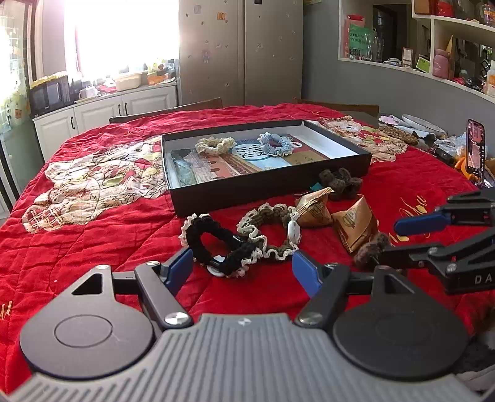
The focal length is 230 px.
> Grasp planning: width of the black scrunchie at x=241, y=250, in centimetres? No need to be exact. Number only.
4
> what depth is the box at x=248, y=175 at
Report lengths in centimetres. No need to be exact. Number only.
27
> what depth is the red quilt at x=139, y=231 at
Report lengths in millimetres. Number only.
244
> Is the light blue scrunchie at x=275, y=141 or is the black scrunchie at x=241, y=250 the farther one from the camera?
light blue scrunchie
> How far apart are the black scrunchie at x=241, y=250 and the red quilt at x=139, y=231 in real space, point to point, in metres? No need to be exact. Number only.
0.13
